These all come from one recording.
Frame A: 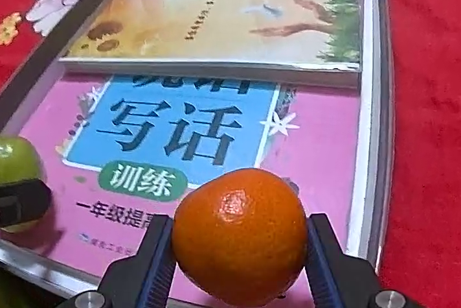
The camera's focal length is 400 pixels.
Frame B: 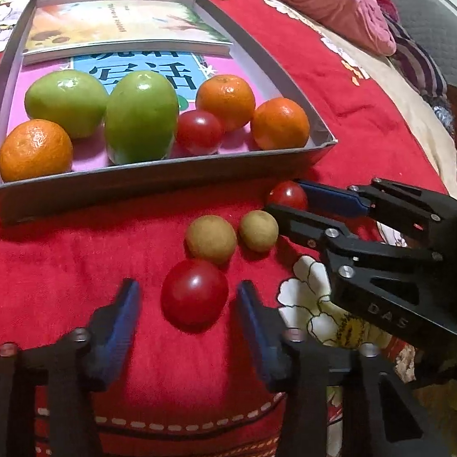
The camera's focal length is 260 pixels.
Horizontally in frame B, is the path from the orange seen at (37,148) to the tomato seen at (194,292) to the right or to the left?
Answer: right
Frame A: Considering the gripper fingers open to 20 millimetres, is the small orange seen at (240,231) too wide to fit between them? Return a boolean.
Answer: True
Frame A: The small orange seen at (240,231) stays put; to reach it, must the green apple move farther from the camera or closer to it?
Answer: closer
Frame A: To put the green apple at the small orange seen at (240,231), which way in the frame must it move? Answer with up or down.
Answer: down
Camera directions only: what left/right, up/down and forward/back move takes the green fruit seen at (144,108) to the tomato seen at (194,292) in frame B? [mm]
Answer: right: 22, then down: 81, then forward: 9
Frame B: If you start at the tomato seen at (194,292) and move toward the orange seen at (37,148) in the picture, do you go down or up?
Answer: up
